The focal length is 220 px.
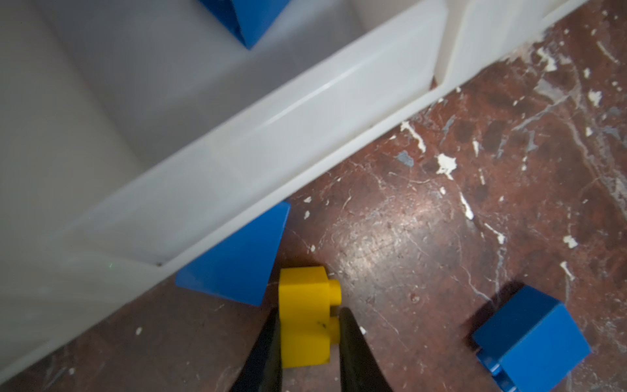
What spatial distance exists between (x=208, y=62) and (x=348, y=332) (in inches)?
4.15

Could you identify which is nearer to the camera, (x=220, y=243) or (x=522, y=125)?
(x=220, y=243)

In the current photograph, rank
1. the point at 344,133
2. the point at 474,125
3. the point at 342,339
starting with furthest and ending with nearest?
1. the point at 474,125
2. the point at 342,339
3. the point at 344,133

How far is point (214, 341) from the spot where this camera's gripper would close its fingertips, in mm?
44

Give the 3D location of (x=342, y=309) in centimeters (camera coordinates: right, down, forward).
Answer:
(1.2, 4.4, 9.0)

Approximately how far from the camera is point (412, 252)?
4.11 inches

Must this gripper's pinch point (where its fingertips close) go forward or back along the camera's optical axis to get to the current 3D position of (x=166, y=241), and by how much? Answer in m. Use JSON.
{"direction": "back", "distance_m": 0.040}

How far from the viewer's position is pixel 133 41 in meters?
0.079

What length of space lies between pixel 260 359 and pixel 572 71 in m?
0.176

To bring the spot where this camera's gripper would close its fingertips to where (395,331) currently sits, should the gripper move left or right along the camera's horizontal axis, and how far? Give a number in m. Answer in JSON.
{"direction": "right", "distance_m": 0.042}

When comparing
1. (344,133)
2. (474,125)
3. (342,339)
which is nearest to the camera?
(344,133)

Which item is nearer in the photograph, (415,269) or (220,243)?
(220,243)

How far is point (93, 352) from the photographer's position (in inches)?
3.62

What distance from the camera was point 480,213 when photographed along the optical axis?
107mm

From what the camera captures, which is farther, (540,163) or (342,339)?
(540,163)

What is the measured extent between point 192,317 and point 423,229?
0.110 m

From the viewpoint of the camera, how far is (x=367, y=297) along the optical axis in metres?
0.104

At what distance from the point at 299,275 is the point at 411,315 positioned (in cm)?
6.3

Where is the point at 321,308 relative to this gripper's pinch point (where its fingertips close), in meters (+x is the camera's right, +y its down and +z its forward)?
(0.004, -0.010, -0.010)

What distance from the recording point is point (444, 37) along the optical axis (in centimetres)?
5.4

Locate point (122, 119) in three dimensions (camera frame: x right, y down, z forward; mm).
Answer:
(-70, -26, 81)

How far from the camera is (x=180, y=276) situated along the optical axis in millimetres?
77

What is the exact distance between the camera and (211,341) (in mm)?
97

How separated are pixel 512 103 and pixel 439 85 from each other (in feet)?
0.236

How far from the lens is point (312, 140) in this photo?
5.5 cm

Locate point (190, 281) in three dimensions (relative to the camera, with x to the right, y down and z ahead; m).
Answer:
(-0.043, 0.028, 0.078)
